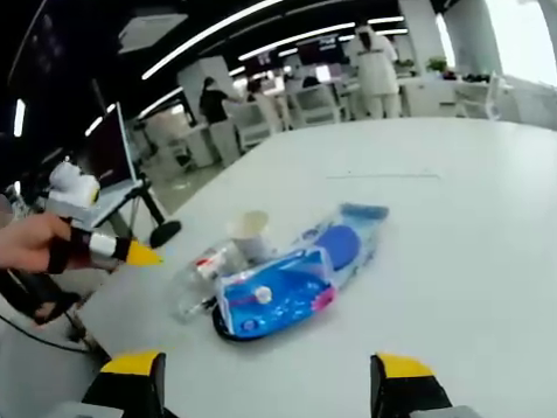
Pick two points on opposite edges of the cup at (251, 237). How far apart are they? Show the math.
True size: about 4.7 cm
Endpoints: (233, 241), (266, 235)
Apparent size = sqrt((266 - 233)^2 + (241 - 235)^2) = 34 px
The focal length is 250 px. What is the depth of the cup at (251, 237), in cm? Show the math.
Distance from the camera = focal length * true size / apparent size = 250 * 4.7 / 34 = 34.6 cm
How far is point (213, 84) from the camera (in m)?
2.80
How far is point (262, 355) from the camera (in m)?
0.26
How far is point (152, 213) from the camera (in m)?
0.81
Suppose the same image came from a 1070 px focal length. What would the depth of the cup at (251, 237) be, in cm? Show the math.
Distance from the camera = focal length * true size / apparent size = 1070 * 4.7 / 34 = 147.9 cm
